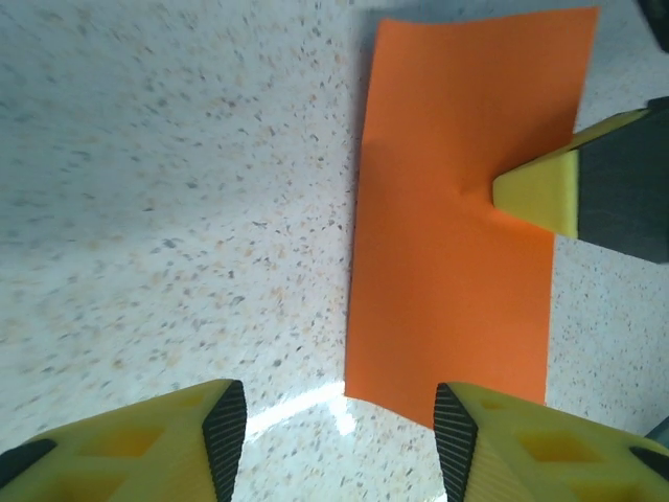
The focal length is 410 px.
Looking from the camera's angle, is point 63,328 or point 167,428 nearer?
point 167,428

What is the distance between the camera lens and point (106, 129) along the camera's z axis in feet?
0.52

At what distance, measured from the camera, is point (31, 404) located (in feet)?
0.49

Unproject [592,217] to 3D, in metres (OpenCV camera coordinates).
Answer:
(0.100, -0.013, 0.157)

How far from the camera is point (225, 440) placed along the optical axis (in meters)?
0.08

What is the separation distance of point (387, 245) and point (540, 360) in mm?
89

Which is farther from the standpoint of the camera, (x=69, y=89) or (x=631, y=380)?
(x=631, y=380)

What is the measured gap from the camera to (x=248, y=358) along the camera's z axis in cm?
18.8

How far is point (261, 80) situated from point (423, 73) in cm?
8.0

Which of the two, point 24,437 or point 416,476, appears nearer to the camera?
point 24,437

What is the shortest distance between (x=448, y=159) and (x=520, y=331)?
87 mm

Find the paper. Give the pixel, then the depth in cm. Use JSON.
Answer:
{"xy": [461, 210], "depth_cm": 19.6}

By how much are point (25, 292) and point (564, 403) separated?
1.127 ft

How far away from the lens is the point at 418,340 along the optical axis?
20.4 cm

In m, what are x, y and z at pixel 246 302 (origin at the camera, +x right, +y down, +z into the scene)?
(-0.040, 0.024, 0.186)

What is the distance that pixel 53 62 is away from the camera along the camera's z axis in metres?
0.15

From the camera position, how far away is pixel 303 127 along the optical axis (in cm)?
19.7

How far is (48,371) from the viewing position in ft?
0.49
